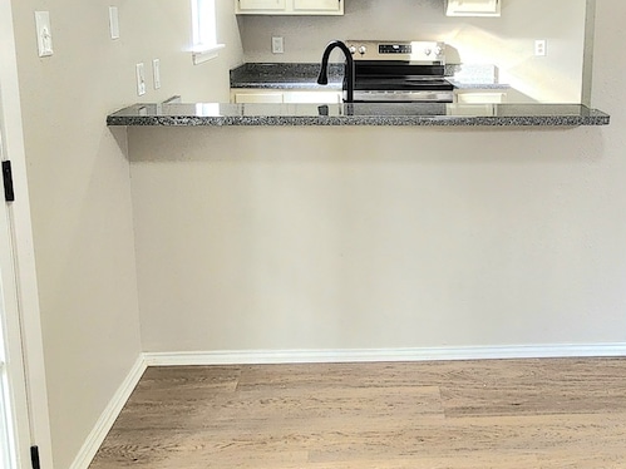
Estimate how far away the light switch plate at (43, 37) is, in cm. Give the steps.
Opposite edges: (41, 11), (46, 57)
Physical size: about 12.9 cm
Size in pixels = sqrt((46 - 41)^2 + (57 - 11)^2) = 46 px
Focal length: about 790 px
Distance from the camera = focal length * physical size / size in pixels = 790 * 12.9 / 46 = 221.5 cm
